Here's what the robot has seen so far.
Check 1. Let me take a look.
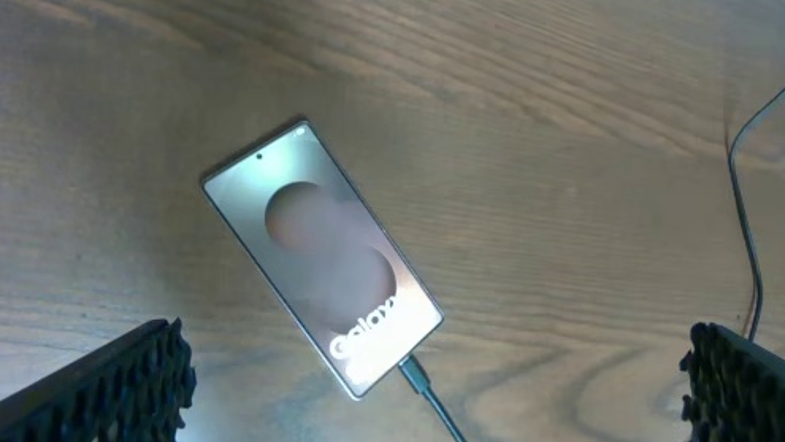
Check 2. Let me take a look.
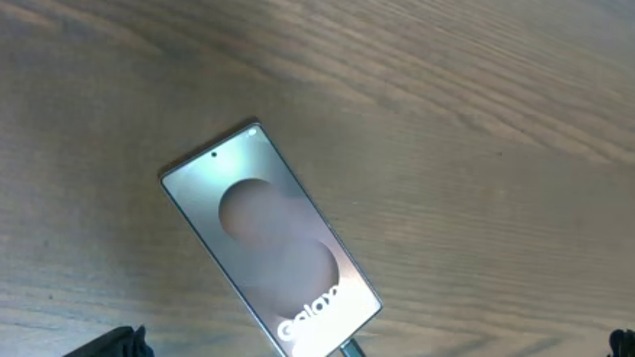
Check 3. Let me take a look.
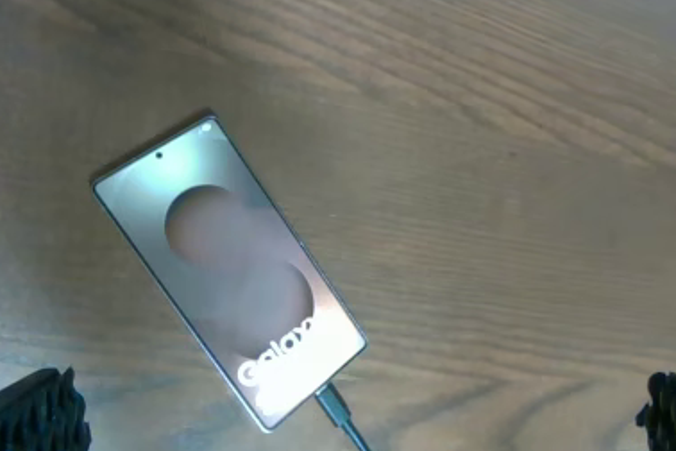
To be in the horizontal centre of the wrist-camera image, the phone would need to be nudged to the right.
